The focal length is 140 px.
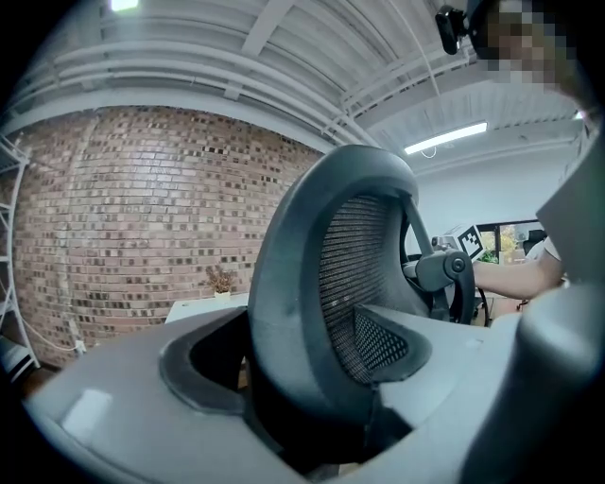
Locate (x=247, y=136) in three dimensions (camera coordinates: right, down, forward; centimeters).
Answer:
(-53.7, -100.8, 113.8)

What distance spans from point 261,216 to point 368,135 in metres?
1.801

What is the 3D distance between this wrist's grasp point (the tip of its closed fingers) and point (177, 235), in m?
1.133

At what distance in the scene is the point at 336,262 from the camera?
0.314ft

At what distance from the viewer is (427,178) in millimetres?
2298

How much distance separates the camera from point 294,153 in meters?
1.476

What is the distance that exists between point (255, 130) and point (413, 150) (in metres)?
2.085

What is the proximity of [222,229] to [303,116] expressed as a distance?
4.734ft

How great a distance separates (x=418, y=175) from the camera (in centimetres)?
221.0

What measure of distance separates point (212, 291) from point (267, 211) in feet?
2.675

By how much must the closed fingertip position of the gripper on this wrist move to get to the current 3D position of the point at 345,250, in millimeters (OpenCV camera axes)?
(22, -47, -11)

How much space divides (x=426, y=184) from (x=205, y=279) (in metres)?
3.896

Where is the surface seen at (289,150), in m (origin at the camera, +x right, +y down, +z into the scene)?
(-0.151, -1.016, 1.437)

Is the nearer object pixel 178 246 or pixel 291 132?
pixel 178 246

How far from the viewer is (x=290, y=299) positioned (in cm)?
6.5

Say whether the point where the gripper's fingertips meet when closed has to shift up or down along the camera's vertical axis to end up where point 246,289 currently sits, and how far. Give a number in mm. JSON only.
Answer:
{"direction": "down", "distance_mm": 350}

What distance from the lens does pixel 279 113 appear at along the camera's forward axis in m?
1.354

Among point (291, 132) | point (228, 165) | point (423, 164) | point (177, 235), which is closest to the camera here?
point (177, 235)

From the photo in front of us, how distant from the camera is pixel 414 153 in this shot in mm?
2058

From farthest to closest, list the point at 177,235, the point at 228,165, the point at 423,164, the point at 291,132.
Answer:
the point at 423,164 > the point at 291,132 > the point at 228,165 > the point at 177,235

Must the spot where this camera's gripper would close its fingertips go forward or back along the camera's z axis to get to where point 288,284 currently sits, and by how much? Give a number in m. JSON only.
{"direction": "back", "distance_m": 0.044}

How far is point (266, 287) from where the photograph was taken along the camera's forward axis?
0.215ft

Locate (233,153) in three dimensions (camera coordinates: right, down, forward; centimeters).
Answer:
(-60.8, -77.3, 106.7)

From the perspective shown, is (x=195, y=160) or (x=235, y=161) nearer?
(x=195, y=160)

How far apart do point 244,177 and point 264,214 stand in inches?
14.57

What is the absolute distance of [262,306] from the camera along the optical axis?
65 millimetres

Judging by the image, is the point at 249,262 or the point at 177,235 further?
the point at 249,262
